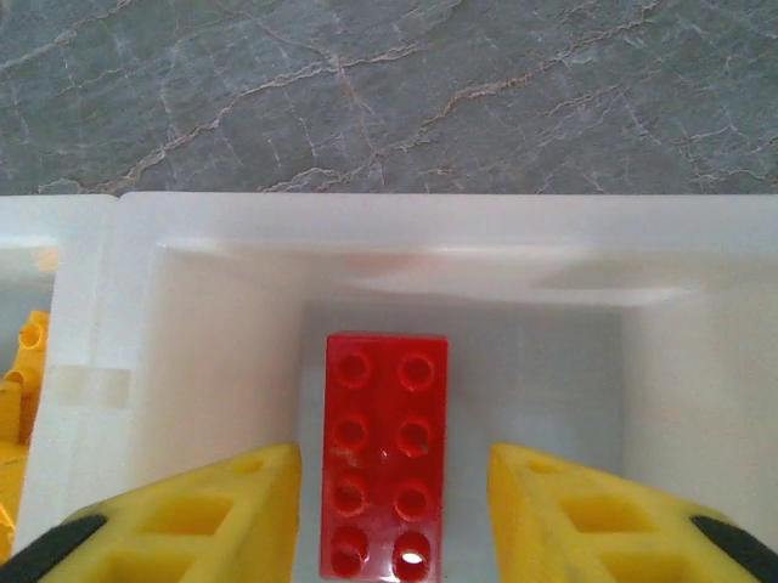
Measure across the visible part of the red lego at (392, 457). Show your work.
Real size: about 2.7 cm
Opposite edges: (323, 455), (444, 459)
Apparent size = sqrt((444 - 323)^2 + (459 - 455)^2) = 121 px
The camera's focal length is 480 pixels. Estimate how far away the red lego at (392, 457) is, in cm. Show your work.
Distance from the camera = focal length * real size / apparent size = 480 * 2.7 / 121 = 10.7 cm
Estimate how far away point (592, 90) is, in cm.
15.7
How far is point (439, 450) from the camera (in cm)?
10.7
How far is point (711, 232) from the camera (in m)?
0.071
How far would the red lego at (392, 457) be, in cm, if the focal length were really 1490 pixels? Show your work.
Distance from the camera = focal length * real size / apparent size = 1490 * 2.7 / 121 = 33.2 cm
